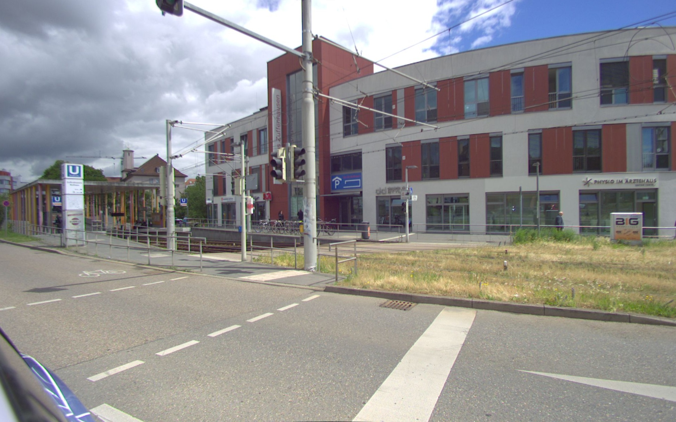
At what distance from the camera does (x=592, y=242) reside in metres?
15.6

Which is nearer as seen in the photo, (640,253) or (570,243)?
(640,253)

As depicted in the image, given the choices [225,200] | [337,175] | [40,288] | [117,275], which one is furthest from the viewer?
[225,200]

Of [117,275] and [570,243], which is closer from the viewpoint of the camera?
[117,275]

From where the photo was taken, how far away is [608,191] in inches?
852

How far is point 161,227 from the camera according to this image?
45.6m

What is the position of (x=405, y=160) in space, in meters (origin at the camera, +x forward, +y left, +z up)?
(26.29, -5.46, 3.59)

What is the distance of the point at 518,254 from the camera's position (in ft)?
43.1

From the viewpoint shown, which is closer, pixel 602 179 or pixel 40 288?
pixel 40 288

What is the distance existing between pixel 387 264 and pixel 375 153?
17.3 meters

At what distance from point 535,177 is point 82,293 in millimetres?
24052

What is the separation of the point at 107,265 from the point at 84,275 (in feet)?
6.72

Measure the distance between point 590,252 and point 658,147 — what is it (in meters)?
13.8

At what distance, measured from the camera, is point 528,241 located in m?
17.6

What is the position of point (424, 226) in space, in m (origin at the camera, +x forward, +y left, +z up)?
(25.61, -6.67, -1.17)

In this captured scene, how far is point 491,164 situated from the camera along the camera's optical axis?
23.6 meters

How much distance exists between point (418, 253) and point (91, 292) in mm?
10575

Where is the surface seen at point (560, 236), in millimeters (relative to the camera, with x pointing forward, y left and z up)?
(16967, -11006, -1255)

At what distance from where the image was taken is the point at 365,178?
28340 mm

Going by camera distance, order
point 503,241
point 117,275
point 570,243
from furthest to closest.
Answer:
point 503,241 → point 570,243 → point 117,275

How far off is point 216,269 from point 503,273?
8352mm

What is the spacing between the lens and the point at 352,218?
30.5 metres

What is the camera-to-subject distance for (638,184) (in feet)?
69.5
